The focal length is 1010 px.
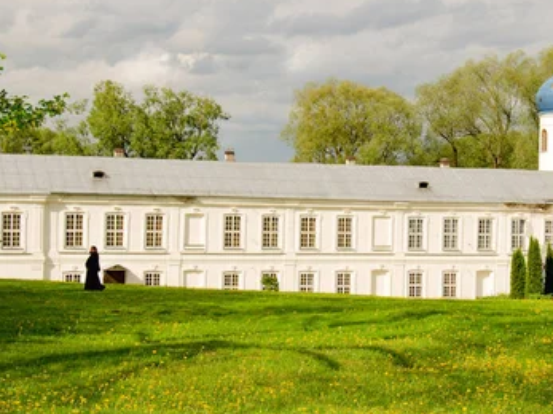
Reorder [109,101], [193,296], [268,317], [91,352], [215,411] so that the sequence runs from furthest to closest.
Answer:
[109,101] → [193,296] → [268,317] → [91,352] → [215,411]

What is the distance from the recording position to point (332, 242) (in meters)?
44.8

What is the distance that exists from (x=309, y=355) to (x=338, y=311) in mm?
6764

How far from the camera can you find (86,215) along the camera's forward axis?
138 feet

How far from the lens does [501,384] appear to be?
16448mm

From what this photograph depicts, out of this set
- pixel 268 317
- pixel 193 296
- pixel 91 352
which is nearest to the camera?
pixel 91 352

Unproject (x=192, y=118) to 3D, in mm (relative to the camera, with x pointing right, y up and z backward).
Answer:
(-5380, 5659, -65240)

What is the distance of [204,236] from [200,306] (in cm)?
1862

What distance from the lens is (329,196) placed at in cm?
4477

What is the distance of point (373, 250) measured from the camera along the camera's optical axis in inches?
1776

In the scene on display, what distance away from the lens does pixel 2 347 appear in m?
18.4

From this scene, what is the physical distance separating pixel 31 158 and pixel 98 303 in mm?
19693

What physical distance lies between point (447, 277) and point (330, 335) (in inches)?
1034

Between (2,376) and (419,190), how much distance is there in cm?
3213

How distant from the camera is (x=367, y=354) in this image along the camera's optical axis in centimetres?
1833

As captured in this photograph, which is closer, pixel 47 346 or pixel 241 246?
pixel 47 346

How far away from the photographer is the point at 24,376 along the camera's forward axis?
1627cm

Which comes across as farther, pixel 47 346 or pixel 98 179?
pixel 98 179

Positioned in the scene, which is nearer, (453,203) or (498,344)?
(498,344)

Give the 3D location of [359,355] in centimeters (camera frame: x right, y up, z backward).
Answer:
(149, -267, -1822)

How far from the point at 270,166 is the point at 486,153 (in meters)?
30.6

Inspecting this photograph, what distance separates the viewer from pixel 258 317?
23034 mm

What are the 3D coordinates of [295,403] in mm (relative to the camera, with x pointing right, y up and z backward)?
(285, -2888, -15003)
